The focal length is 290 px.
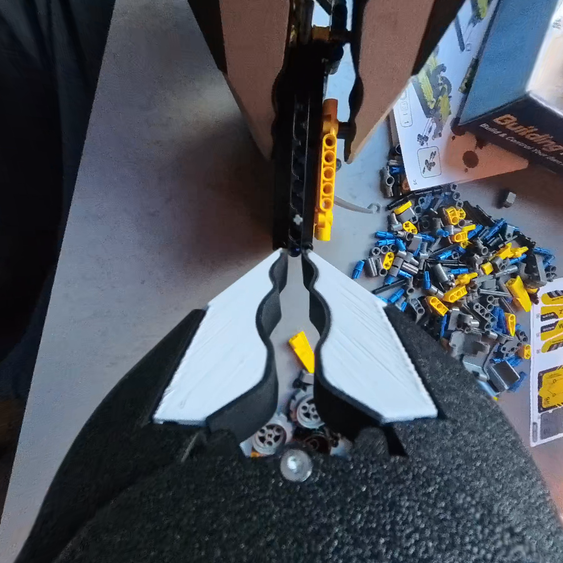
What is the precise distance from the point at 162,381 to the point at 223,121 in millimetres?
196

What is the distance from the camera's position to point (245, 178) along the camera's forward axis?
0.218 m

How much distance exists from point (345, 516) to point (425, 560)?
0.012 meters

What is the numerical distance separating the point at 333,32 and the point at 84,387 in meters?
0.283

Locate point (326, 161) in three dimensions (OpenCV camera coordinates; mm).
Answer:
(26, -67, 158)

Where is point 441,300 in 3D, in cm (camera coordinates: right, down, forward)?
(14.9, 1.7, 25.2)

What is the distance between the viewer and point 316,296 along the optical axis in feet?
0.336

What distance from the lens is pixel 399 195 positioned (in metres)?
0.229

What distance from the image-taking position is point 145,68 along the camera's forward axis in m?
0.197

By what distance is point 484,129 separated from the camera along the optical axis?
0.685 feet

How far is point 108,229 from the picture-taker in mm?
213

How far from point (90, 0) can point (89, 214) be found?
0.636ft

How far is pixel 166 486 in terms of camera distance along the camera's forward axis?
0.050 meters

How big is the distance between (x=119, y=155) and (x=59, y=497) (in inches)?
8.25

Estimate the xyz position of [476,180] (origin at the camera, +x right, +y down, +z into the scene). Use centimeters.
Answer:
(17.4, -9.0, 24.1)

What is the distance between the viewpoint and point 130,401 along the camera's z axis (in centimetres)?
6.9

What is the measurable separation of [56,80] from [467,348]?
0.439m

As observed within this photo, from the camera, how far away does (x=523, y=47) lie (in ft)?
0.570
